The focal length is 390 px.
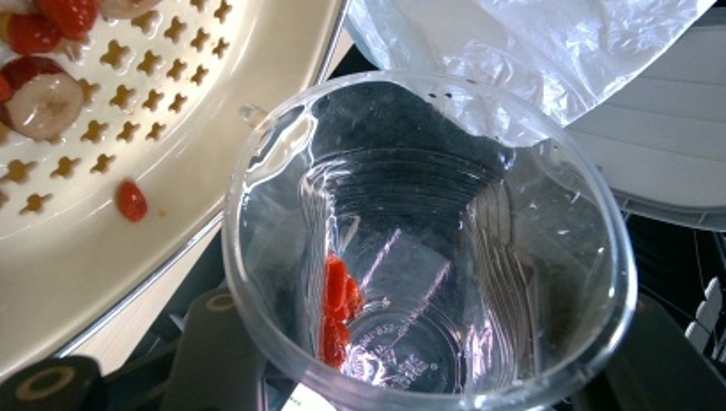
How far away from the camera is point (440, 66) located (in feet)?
0.780

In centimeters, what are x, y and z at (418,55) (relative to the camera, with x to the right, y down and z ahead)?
(3.5, -9.5, 24.4)

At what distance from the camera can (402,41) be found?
0.243 m

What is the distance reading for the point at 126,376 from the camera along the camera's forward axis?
0.202 feet

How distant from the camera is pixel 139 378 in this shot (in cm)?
6.2

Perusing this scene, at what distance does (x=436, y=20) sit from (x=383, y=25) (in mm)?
40

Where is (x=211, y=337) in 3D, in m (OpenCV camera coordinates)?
(-0.025, 0.022, 0.063)

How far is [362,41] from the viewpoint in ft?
0.835

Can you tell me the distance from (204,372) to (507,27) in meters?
0.205

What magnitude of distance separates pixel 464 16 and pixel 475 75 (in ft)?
0.115

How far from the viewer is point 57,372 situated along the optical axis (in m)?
0.056

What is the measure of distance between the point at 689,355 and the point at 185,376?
2.92 inches

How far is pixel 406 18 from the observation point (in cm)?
22.7

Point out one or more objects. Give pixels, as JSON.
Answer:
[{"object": "cup", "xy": [425, 254]}]

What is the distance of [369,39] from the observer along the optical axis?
25.1 centimetres
